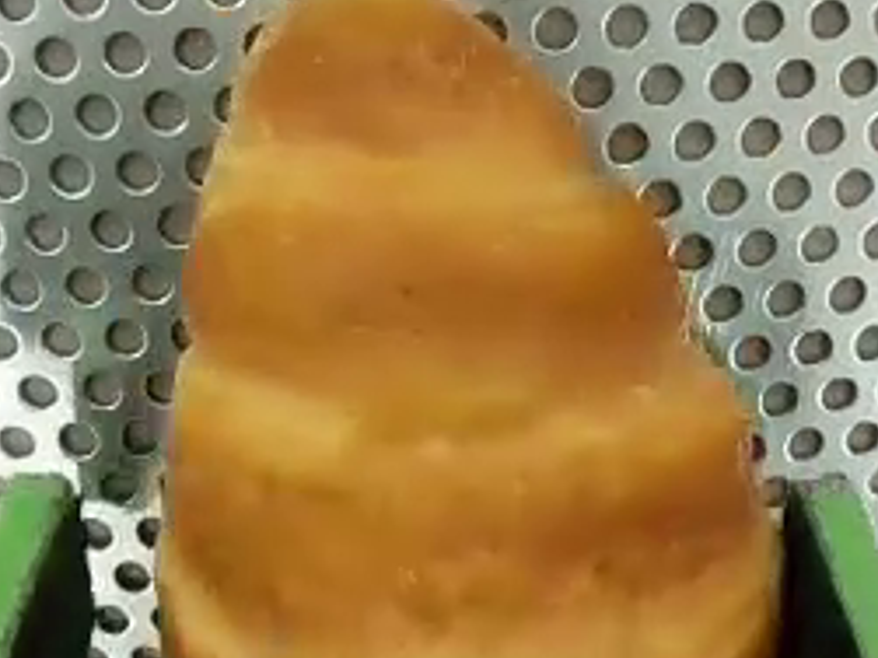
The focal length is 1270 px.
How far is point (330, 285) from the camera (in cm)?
11.3
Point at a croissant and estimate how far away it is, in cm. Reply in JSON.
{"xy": [470, 547], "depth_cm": 11.1}
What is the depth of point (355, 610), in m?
0.110
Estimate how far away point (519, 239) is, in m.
0.114
